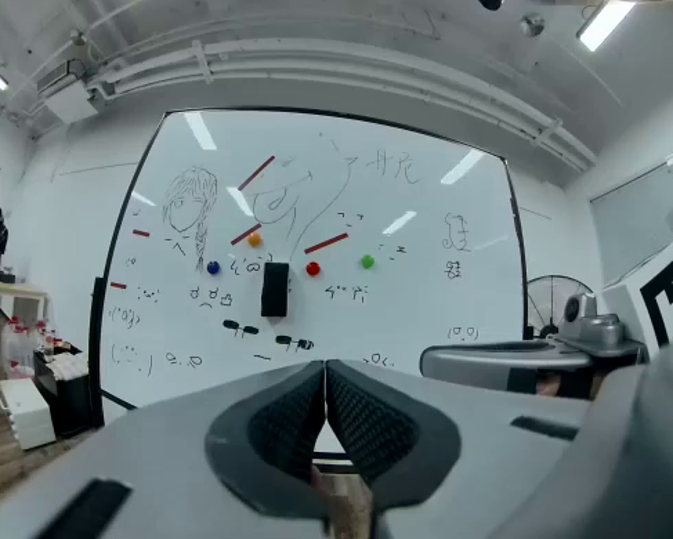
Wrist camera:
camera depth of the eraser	15.9 inches
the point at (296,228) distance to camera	18.2 inches
